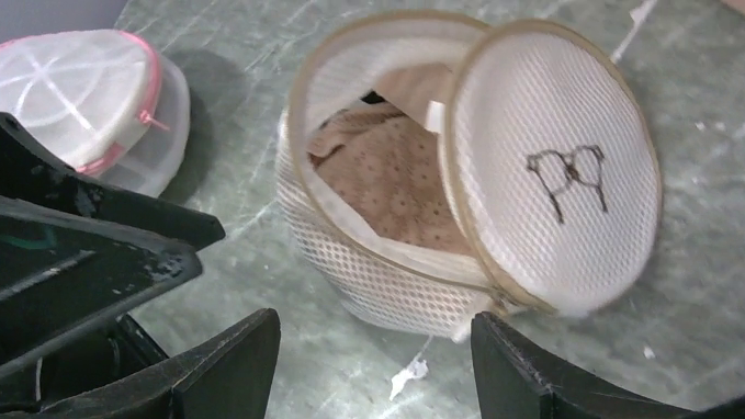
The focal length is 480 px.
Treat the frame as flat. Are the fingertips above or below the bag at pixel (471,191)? below
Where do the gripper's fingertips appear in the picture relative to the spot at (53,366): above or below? above
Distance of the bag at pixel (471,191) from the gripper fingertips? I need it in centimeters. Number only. 9.6
